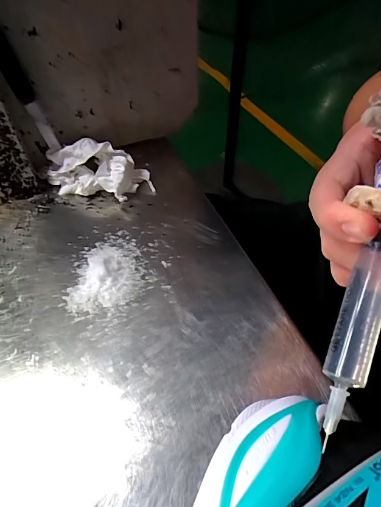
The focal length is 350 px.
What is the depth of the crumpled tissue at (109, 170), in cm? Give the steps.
Opposite edges: (46, 177), (154, 188)
True span: about 10.8 cm
Apparent span = sqrt((154 - 46)^2 + (188 - 177)^2) = 109 px
Depth = focal length * true span / apparent span = 350 * 10.8 / 109 = 34.7 cm
